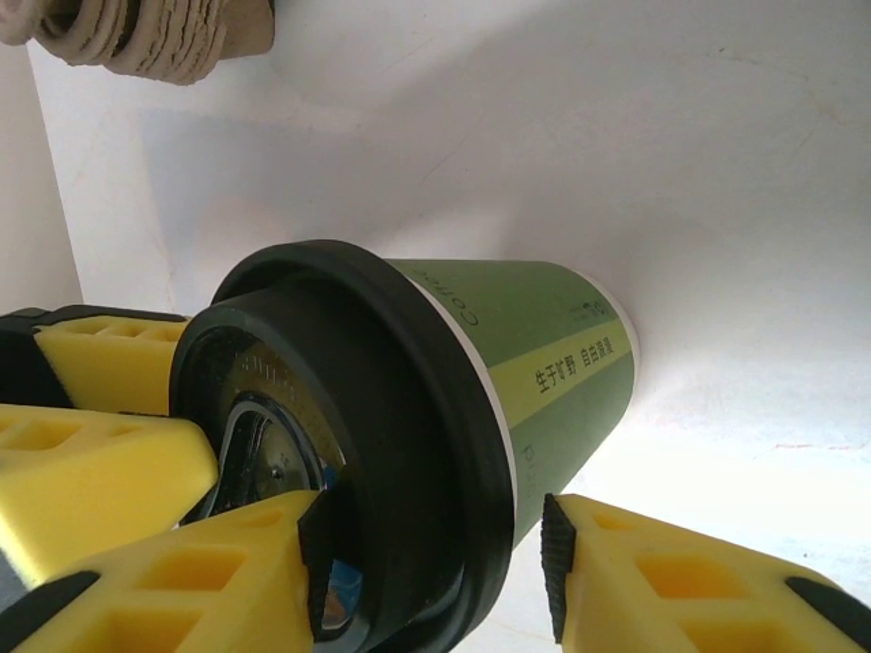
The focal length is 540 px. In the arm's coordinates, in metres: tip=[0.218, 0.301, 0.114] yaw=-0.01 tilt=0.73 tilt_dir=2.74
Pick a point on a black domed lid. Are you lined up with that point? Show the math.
Black domed lid: pixel (393, 407)
Where the gripper would land if lowered straight down: (440, 517)
Gap right in the image ≈ -0.005 m
Gap up in the image ≈ 0.021 m
Image right, in the arm's axes = (cos(yaw), sin(yaw)) = (cos(-0.01), sin(-0.01)) = (1.000, -0.010)
Image up, in the arm's axes = (-sin(yaw), cos(yaw)) = (0.010, 1.000)
Move = gap right × image right + gap up × image up = -0.005 × (1.000, -0.010) + 0.021 × (0.010, 1.000) = (-0.005, 0.021) m
Goal = tip + move = (0.218, 0.301) + (-0.005, 0.021) = (0.213, 0.322) m
Length of the move = √((-0.005)² + 0.021²) = 0.022 m
Lined up (within 0.02 m)? 0.022 ≥ 0.02, so no
